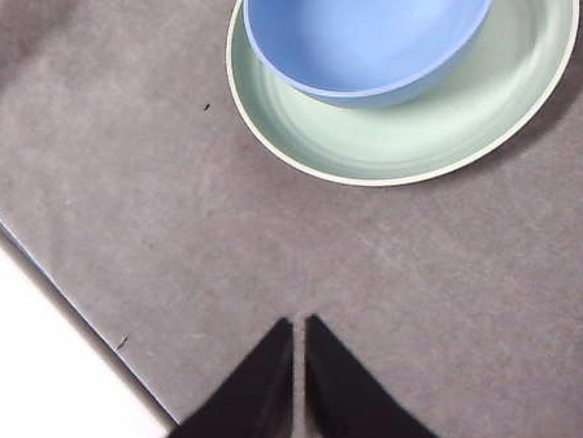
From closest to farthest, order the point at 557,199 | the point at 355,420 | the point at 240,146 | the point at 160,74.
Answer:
the point at 355,420, the point at 557,199, the point at 240,146, the point at 160,74

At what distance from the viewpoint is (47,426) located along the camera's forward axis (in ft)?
1.17

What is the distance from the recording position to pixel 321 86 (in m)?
0.34

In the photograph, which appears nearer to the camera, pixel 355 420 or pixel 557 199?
pixel 355 420

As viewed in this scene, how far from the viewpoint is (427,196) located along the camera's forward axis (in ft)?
1.06

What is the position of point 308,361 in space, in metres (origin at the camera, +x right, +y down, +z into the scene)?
(0.003, 0.026, 0.109)

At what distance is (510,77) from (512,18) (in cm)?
3.6

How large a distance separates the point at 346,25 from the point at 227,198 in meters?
0.13

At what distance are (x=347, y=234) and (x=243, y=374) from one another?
0.24 meters

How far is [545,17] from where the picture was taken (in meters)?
0.32

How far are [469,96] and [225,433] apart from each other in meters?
0.28

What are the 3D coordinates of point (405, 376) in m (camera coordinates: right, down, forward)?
(0.058, 0.080, 0.302)

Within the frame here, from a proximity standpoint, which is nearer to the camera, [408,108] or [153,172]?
[408,108]

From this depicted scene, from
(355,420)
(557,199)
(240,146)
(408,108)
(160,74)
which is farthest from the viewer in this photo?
(160,74)

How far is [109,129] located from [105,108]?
0.058 feet

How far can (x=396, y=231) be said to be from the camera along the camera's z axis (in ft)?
1.06

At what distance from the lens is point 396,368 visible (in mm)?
305

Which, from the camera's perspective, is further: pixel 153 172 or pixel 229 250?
pixel 153 172

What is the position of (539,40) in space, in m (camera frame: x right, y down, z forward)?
(0.136, -0.097, 0.317)

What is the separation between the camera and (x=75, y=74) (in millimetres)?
429

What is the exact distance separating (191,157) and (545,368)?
238mm

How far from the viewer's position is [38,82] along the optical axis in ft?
1.44

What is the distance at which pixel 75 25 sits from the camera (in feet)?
1.45
